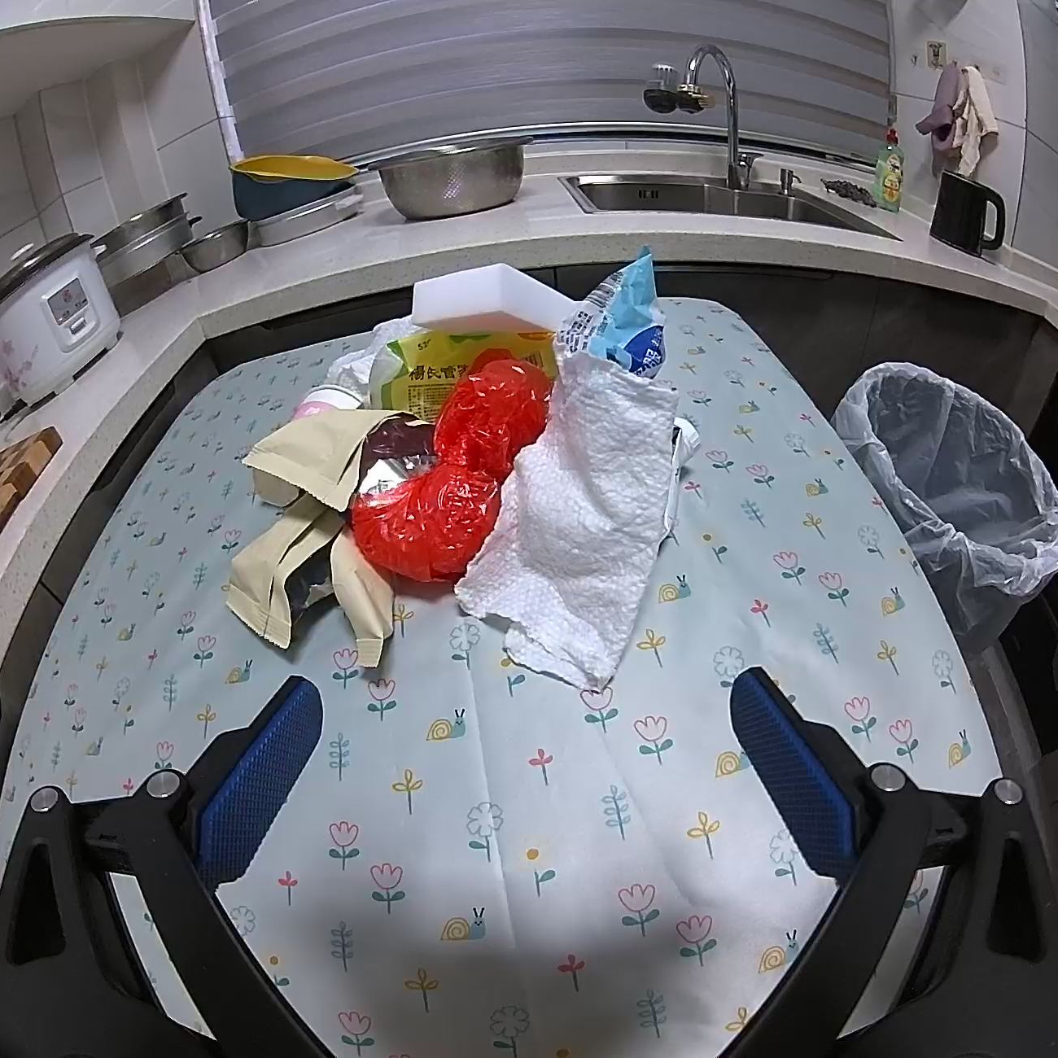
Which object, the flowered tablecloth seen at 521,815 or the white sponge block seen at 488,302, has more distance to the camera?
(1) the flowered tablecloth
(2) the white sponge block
2

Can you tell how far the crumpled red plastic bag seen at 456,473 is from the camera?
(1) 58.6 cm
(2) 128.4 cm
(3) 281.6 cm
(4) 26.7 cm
4

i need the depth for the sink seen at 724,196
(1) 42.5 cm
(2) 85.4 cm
2

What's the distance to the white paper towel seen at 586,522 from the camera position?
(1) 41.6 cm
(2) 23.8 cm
2

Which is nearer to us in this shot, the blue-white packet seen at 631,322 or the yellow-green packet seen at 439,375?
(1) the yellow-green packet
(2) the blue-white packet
2

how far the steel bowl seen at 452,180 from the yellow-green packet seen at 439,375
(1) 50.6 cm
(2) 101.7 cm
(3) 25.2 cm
1

